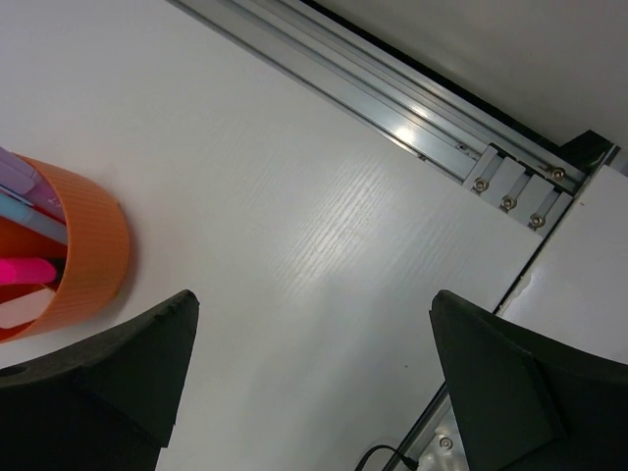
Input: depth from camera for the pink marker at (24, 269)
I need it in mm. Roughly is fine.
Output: Somewhere near 245 mm.
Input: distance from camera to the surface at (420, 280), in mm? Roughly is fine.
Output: Its depth is about 339 mm.
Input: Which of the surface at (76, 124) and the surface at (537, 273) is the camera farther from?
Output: I think the surface at (76, 124).
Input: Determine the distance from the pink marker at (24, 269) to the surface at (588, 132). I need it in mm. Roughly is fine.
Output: Close to 446 mm.
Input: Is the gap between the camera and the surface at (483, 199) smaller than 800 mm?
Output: yes
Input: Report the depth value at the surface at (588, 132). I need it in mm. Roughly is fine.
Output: Close to 331 mm.
